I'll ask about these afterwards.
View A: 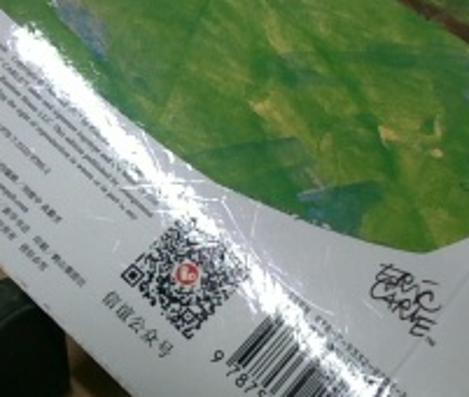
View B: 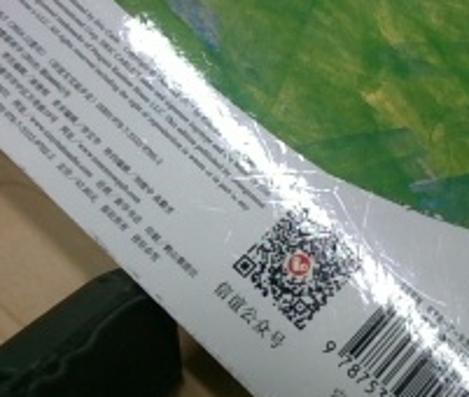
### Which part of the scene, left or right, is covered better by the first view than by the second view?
right

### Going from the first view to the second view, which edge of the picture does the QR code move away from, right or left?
left

